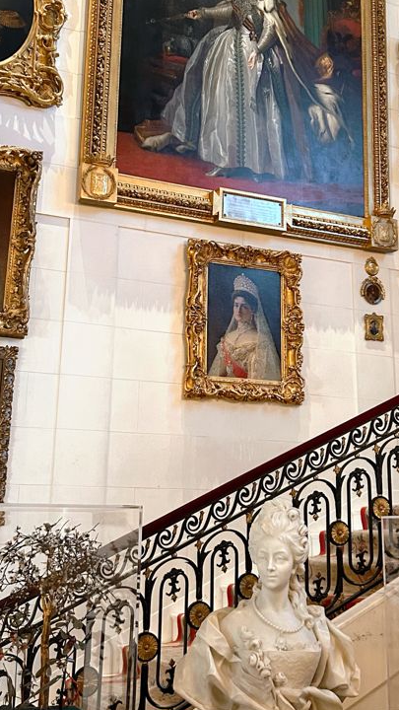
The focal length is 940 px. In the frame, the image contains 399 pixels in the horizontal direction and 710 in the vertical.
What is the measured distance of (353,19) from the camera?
1126cm

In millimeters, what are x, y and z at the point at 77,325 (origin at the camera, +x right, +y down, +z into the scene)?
(-1177, -286, 9100)

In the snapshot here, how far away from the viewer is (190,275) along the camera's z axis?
969 cm

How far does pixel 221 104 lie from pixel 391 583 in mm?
5777

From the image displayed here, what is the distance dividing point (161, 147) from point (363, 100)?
2.84 meters

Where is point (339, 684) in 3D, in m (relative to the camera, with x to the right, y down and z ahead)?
(0.85, 1.97, 5.81)

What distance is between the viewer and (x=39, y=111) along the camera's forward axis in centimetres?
930

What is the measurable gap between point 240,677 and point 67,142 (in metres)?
5.75

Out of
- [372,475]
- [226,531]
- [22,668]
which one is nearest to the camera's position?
[22,668]

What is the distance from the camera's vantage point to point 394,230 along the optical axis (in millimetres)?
10889

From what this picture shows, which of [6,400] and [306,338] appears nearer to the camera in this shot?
[6,400]

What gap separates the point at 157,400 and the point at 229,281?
151 cm

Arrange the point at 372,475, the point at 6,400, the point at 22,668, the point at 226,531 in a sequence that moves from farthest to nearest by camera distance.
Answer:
the point at 372,475 > the point at 6,400 > the point at 226,531 > the point at 22,668

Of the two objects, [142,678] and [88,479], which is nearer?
[142,678]

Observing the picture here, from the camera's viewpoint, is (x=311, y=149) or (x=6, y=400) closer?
(x=6, y=400)

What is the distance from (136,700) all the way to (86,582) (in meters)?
1.14

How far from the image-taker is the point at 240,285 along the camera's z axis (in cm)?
993

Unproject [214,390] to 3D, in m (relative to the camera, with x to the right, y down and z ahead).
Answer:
(0.15, 0.36, 9.53)

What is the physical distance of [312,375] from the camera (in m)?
10.2

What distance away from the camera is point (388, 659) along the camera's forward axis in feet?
21.5

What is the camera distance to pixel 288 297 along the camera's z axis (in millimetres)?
10120

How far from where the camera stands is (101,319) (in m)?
9.22

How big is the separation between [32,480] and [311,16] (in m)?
6.42
